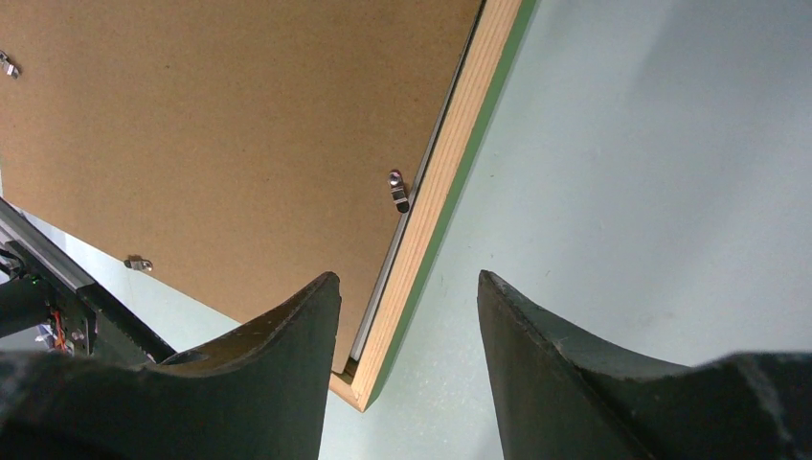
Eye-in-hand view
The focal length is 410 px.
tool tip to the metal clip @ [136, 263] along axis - 0.116 m
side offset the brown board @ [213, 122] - left by 0.134 m
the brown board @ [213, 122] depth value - 0.279 m
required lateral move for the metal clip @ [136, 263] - left
